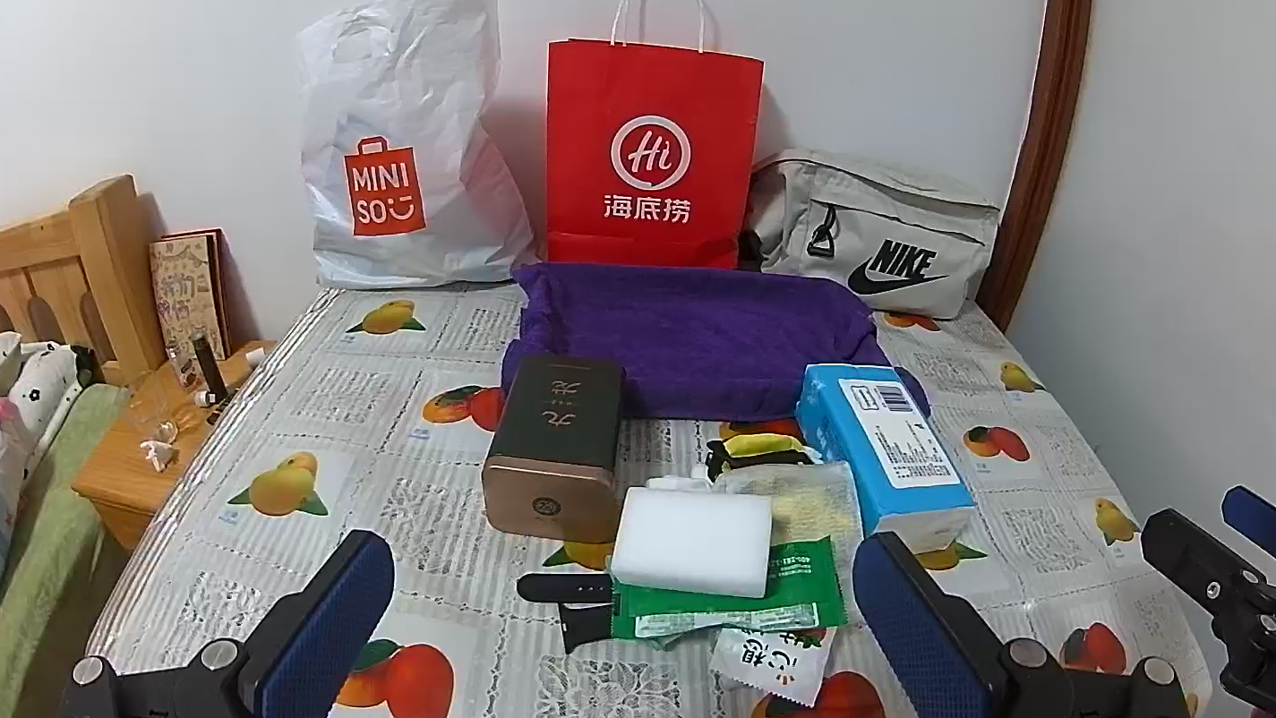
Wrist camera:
Counting the white sponge block at pixel <692, 540> and the blue tissue pack, how many lie further left in the image than the blue tissue pack: none or one? Answer: One.
If a report wrongly lists one of the white Miniso bag at pixel <392, 151> or the dark box at pixel <552, 454> as the larger, which one does it list? Answer: The dark box.
